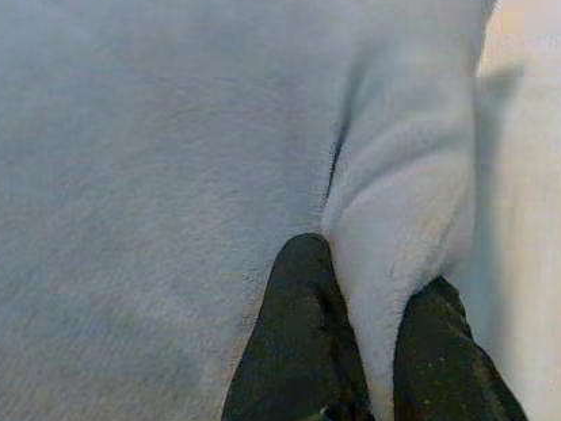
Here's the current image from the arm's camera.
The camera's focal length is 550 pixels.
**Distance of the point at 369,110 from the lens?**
The depth is 11.3 centimetres.

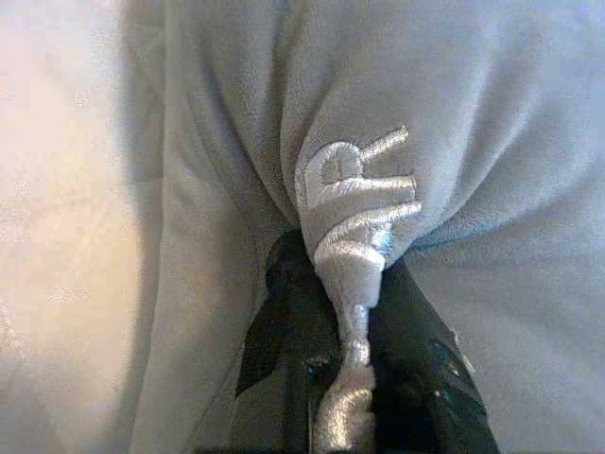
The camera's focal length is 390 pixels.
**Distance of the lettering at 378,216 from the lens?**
The depth is 6.8 centimetres.

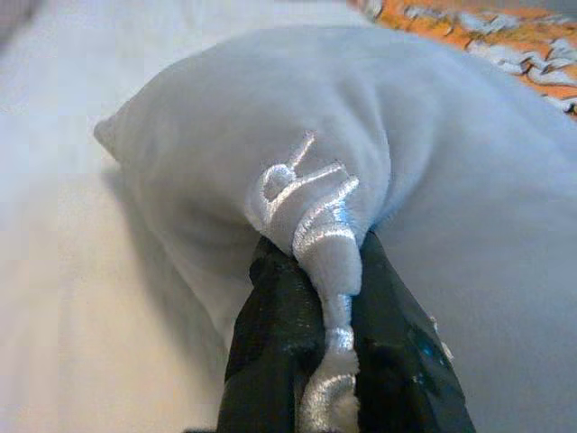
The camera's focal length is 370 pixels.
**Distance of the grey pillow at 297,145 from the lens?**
The depth is 8.7 centimetres.

